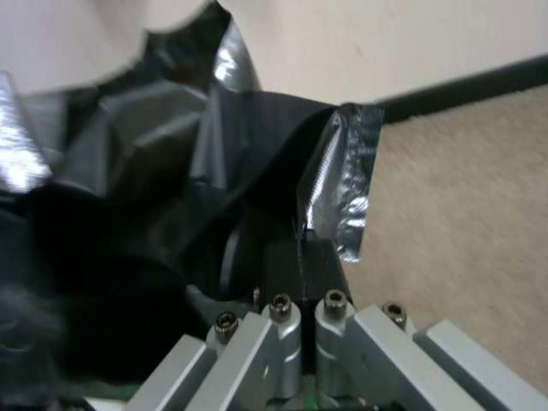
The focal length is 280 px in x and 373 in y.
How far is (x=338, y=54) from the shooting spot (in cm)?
55.2

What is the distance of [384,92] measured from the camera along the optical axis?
0.610 meters

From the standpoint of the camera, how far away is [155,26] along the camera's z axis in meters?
0.503

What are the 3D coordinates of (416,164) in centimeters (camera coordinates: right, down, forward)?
(28.9, -6.6, 55.1)

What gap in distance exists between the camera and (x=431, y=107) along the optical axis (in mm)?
615

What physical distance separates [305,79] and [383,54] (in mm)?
160

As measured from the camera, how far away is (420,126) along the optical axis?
59.2cm

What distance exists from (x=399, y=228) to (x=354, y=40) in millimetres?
283

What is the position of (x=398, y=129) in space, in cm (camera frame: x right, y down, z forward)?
(27.7, -13.0, 60.8)

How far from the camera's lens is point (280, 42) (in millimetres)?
532

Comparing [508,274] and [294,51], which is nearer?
[508,274]

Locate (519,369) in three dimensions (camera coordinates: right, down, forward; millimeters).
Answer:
(327, 160, 363)

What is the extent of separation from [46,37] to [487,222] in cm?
80.6

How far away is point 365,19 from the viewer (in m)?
0.512

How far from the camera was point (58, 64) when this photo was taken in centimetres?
52.8

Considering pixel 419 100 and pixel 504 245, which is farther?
pixel 419 100

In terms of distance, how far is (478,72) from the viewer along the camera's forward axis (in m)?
0.582

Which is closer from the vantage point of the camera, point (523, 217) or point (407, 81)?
point (523, 217)

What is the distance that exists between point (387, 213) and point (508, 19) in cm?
36.1

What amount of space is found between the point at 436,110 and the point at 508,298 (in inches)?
13.14

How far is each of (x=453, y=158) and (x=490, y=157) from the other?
60 millimetres
